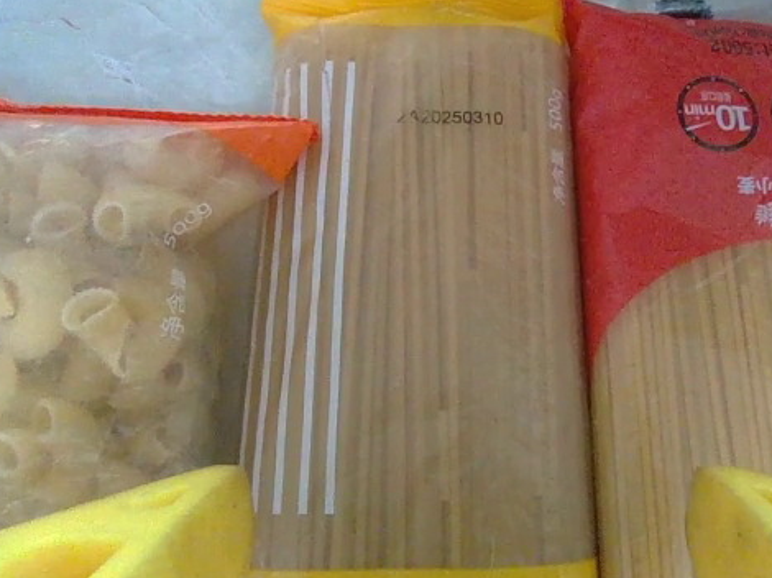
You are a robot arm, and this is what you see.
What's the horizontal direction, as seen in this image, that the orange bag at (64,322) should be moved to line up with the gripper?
right
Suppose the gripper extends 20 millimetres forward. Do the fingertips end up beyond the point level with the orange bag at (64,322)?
no
